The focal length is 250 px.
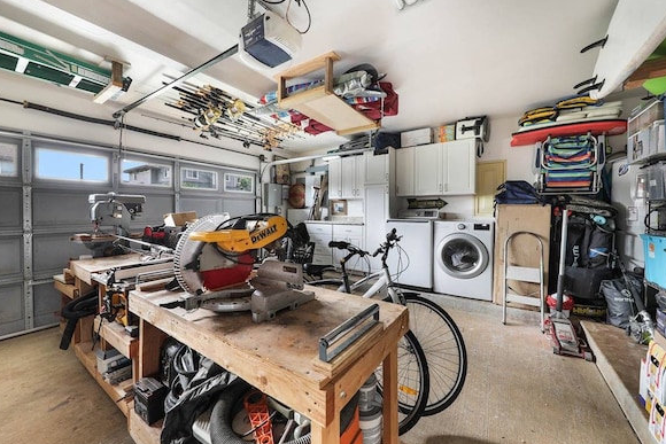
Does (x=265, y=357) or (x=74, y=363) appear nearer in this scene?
(x=265, y=357)

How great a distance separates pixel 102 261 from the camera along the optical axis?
219 centimetres

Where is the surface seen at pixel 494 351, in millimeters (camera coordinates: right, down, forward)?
(1499, 1206, 2299)

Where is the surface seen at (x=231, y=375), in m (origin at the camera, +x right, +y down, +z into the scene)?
(-0.45, 0.69, 1.10)

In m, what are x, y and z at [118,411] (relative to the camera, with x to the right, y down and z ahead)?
(-1.42, 1.26, 1.64)

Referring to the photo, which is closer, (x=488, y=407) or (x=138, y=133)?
(x=488, y=407)

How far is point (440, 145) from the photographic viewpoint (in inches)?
153

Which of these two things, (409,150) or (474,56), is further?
(409,150)

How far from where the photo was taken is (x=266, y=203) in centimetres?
538

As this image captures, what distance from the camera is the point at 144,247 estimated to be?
2.76 meters

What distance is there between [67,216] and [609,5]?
17.2ft

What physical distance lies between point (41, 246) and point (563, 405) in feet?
16.4

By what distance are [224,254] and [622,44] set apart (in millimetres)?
2274

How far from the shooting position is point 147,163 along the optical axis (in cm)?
366

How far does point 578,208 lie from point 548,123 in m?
1.05

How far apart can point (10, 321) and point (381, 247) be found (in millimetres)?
3933

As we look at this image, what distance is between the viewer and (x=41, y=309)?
9.15 ft

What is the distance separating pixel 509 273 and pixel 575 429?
1.79 m

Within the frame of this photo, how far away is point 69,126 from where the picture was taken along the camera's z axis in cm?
293

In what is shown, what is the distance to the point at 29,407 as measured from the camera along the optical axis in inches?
65.2

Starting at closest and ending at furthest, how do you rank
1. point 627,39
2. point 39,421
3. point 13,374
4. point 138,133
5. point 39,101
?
point 627,39, point 39,421, point 13,374, point 39,101, point 138,133

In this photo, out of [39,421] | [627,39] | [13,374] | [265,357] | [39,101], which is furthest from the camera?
[39,101]

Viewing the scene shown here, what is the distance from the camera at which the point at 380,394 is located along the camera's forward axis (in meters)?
1.26
